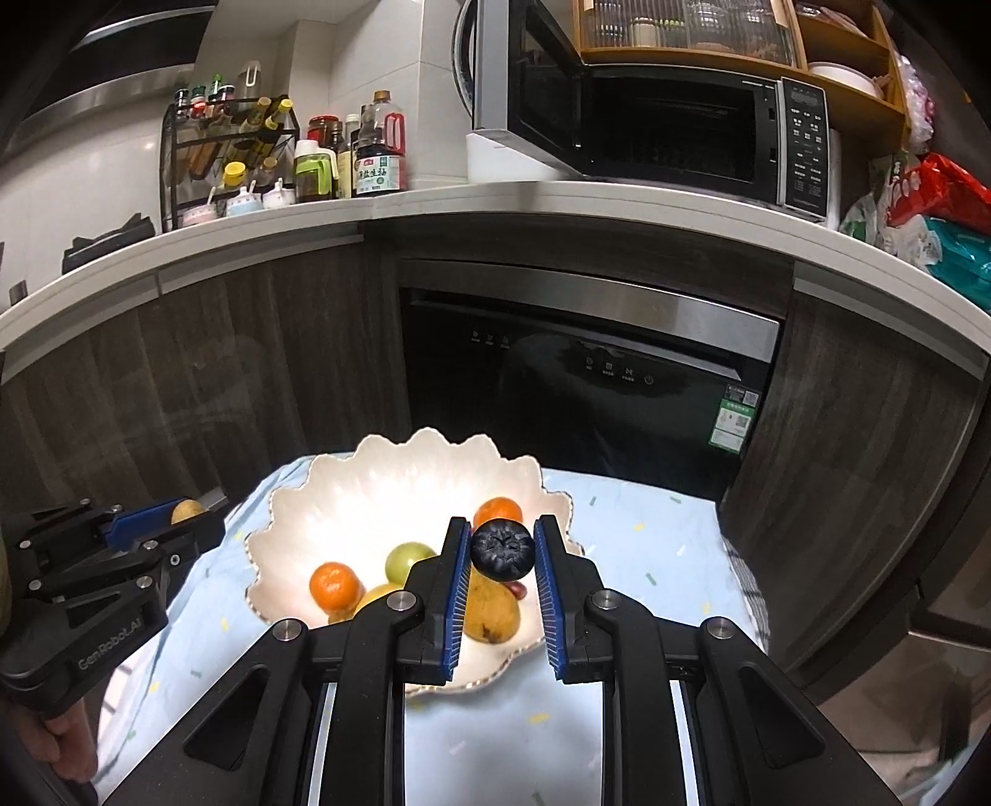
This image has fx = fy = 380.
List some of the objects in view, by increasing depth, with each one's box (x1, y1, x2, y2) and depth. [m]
green apple: [385, 542, 436, 587]; 0.288 m
white scalloped bowl: [245, 428, 582, 693]; 0.368 m
soy sauce bottle: [354, 90, 407, 197]; 0.558 m

